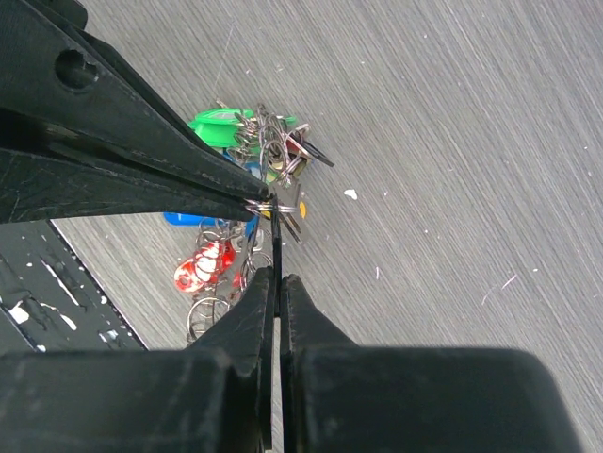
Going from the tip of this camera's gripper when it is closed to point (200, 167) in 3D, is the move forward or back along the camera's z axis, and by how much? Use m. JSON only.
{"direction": "back", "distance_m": 0.028}

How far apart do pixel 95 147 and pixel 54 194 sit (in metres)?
0.015

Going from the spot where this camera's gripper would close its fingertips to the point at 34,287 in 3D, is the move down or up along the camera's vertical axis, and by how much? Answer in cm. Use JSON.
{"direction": "down", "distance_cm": 2.3}

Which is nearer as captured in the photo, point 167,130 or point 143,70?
point 167,130

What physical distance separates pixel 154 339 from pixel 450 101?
289mm

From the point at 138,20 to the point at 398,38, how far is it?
188mm

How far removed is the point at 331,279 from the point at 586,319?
0.229 metres

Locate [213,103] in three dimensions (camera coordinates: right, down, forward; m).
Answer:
(-0.063, -0.088, 0.290)

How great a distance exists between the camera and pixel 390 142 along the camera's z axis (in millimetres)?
315

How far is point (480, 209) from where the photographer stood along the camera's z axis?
0.331 metres

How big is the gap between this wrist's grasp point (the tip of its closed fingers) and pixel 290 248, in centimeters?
15.9

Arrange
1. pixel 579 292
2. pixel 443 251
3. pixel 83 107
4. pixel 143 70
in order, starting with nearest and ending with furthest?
pixel 83 107 < pixel 143 70 < pixel 443 251 < pixel 579 292

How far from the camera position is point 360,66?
1.005 feet

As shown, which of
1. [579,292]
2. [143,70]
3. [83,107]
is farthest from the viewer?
[579,292]

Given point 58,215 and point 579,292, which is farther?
point 579,292

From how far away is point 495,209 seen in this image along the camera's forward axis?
0.333 meters

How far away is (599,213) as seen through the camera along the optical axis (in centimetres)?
35.0

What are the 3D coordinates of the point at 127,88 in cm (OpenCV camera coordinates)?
(-4.2, -3.3, 9.7)

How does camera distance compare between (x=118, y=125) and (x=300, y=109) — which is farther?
(x=300, y=109)

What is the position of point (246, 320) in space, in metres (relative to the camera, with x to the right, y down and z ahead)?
(-0.013, 0.022, 0.095)

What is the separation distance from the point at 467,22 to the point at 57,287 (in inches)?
14.33

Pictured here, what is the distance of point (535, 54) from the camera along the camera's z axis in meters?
0.330

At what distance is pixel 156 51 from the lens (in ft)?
0.922

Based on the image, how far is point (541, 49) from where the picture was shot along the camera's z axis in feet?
1.083

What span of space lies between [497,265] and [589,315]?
0.099m

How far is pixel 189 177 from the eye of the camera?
12.1 centimetres

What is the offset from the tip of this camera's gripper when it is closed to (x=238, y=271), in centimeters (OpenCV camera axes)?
(-3.7, 1.3, 14.6)
